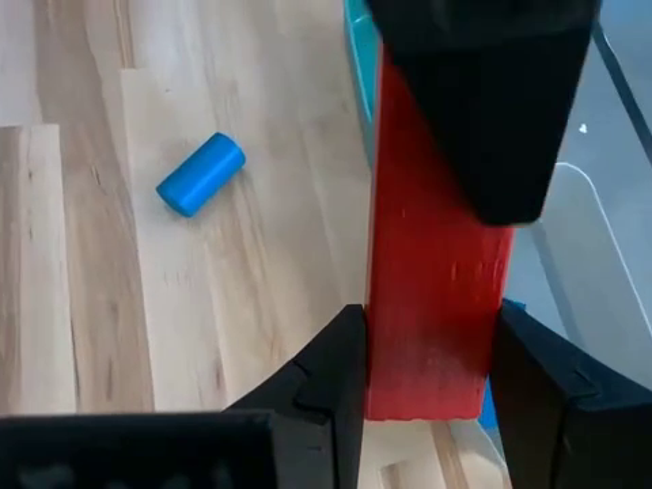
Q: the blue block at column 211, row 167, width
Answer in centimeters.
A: Something like 2.9cm.
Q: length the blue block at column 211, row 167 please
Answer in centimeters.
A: It comes to about 6.5cm.
